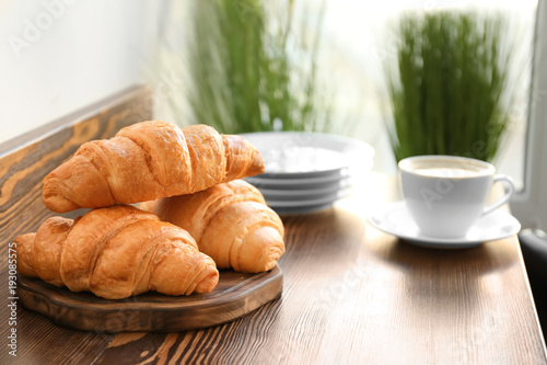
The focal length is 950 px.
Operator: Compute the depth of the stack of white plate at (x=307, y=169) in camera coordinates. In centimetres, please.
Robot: Around 101.3 centimetres
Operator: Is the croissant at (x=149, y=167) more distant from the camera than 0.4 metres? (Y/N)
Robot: Y
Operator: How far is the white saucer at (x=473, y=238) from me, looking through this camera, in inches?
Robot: Around 35.0 inches
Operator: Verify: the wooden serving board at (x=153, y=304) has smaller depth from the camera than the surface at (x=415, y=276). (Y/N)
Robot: Y
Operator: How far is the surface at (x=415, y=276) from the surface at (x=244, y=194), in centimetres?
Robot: Around 16.4 centimetres
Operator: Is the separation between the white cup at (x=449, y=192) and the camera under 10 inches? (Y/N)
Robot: N
